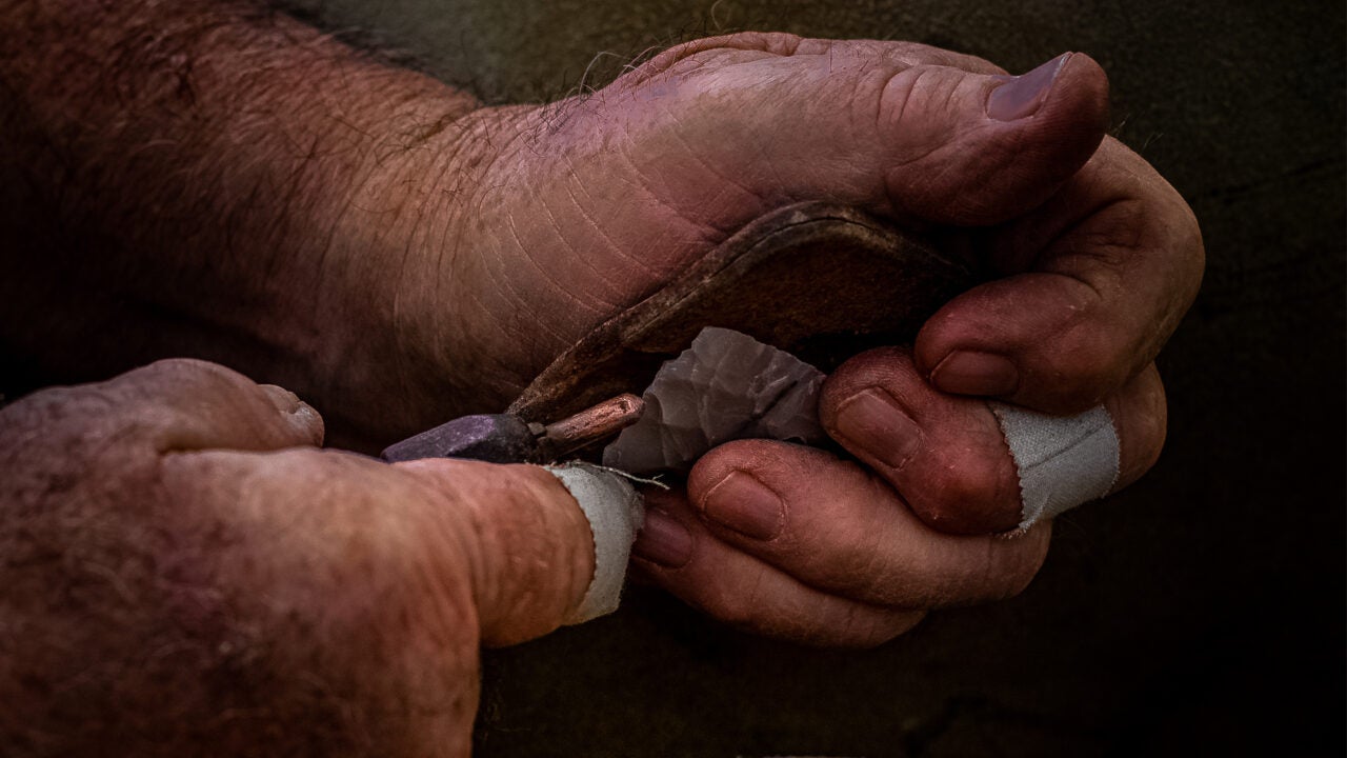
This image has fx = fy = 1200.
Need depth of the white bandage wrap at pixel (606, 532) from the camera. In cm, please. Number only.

17.5

